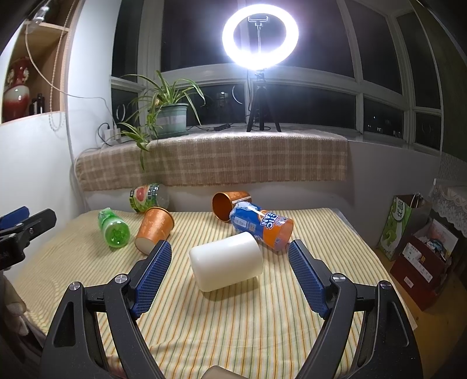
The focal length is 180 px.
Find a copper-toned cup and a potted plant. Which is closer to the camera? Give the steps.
Copper-toned cup: pixel (226, 204), depth ≈ 43.6 cm
Potted plant: pixel (168, 112), depth ≈ 52.4 cm
Depths: 43.6 < 52.4
Closer: copper-toned cup
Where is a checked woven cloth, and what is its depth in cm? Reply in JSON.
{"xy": [233, 160], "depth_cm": 45.9}
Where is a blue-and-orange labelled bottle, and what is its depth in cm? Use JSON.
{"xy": [261, 229], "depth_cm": 31.4}
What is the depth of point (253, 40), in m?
0.421
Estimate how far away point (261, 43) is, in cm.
41.3
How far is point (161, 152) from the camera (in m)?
0.459
